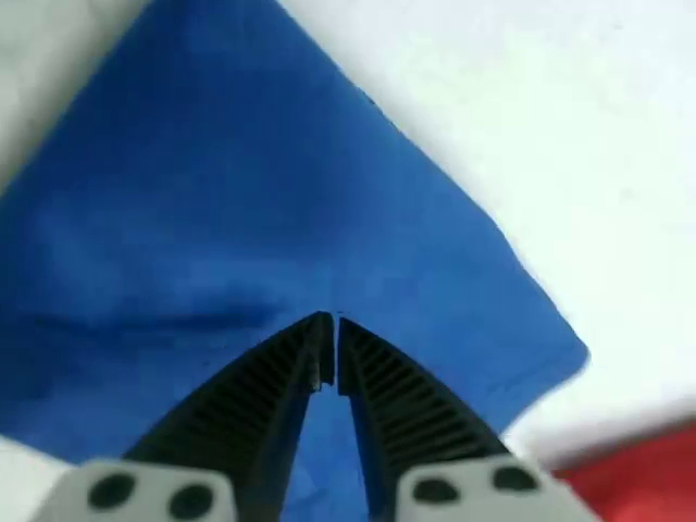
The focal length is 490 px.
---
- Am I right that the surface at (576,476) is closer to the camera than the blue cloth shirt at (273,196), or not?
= No.
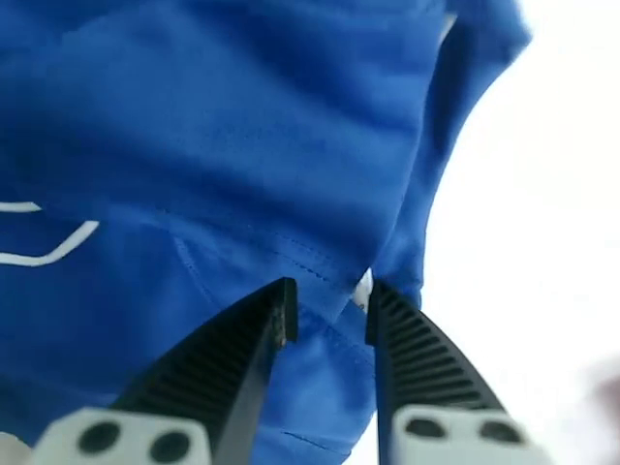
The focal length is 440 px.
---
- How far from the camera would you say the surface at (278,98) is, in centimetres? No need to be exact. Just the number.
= 12
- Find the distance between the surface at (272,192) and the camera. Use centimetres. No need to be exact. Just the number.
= 13
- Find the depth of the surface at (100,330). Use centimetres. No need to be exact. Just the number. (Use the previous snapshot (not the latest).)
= 17
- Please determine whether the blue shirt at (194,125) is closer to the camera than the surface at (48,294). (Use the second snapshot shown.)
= Yes.
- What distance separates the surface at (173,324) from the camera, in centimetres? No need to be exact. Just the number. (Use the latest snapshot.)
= 15
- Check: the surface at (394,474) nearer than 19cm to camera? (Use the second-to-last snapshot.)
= Yes.
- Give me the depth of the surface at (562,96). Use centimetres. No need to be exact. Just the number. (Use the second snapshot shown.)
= 12
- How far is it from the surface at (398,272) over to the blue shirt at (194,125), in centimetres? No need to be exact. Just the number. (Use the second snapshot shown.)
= 8
